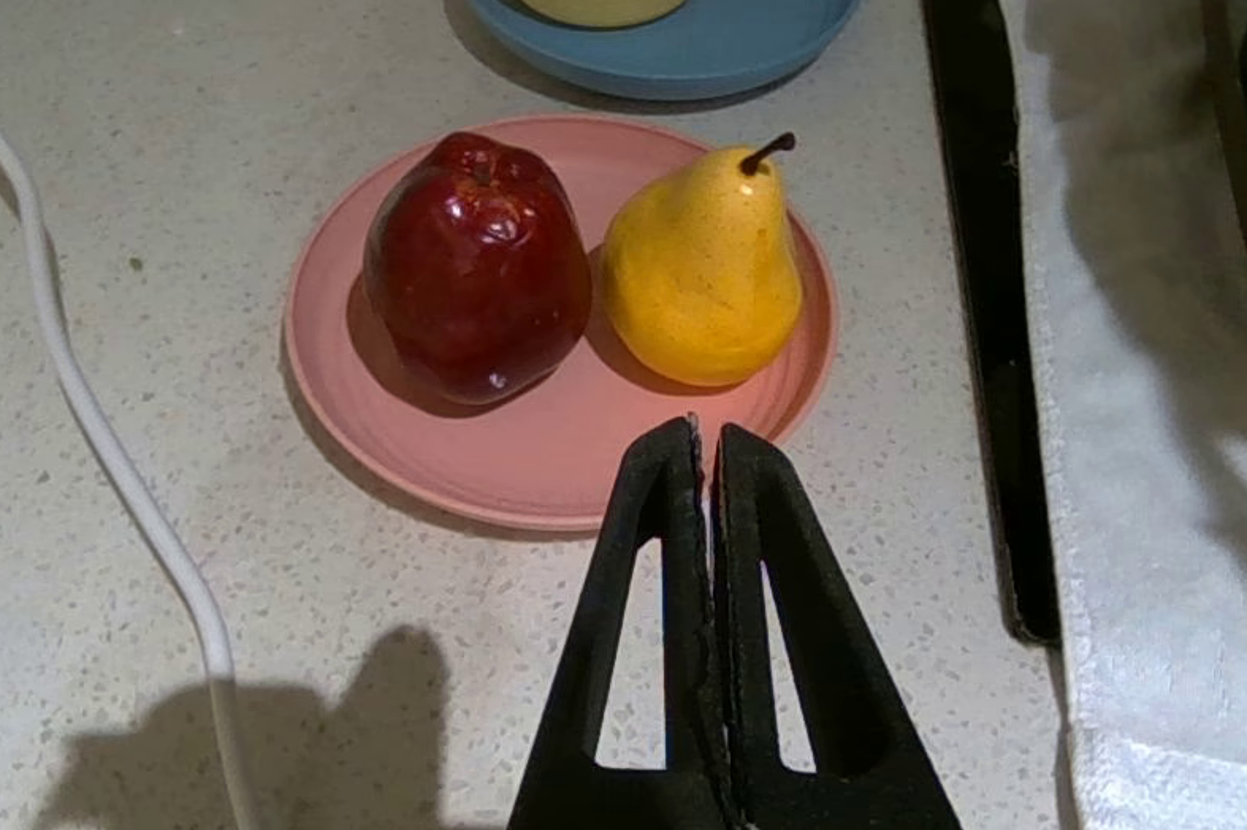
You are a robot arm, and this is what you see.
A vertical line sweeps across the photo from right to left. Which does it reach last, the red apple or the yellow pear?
the red apple

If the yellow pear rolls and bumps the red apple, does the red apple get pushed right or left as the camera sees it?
left

